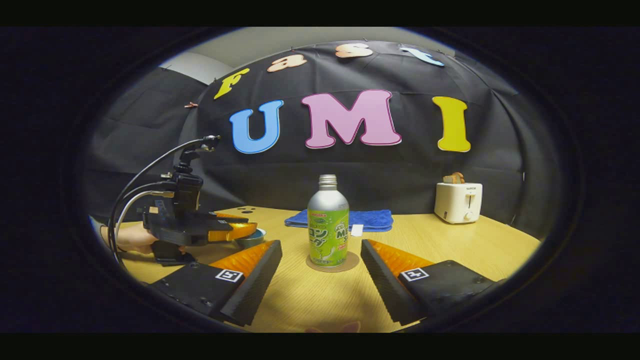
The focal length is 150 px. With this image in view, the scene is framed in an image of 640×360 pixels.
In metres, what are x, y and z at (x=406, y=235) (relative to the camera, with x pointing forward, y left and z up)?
(0.343, -0.233, -0.134)

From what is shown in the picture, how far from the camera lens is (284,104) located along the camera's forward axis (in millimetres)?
514

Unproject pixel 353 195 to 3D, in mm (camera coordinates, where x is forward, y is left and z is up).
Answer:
(568, -127, -13)

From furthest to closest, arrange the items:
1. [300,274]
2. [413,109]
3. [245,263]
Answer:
[413,109], [300,274], [245,263]

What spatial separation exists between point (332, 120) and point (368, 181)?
0.291m

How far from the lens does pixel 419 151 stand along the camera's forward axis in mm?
457

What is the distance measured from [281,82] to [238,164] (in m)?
0.500

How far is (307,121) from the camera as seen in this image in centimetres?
51.9

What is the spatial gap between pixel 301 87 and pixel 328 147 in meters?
0.334

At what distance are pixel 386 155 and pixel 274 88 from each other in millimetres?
595

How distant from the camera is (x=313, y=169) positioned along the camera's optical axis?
22.62 inches

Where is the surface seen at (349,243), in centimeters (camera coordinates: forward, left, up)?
(33.7, -7.0, -13.8)

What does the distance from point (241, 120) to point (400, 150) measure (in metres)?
0.718

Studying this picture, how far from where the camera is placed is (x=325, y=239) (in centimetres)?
22.1

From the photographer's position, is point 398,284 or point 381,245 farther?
point 381,245

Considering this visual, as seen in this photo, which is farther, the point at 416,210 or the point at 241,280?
the point at 416,210

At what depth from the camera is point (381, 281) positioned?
81mm

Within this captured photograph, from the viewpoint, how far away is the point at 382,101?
1.407 ft

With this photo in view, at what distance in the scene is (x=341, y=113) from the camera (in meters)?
0.483

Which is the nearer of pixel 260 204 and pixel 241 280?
pixel 241 280

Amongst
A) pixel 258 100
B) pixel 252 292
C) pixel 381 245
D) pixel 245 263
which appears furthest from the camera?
pixel 258 100

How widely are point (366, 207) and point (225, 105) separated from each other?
918 mm

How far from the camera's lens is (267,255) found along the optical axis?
10.9 centimetres
